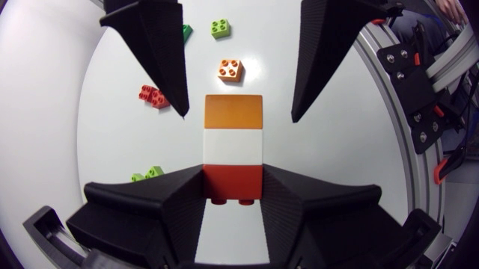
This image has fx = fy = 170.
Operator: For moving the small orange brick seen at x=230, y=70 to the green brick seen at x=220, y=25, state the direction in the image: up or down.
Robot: Up
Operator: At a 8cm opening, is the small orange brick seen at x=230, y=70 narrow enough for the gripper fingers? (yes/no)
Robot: Yes
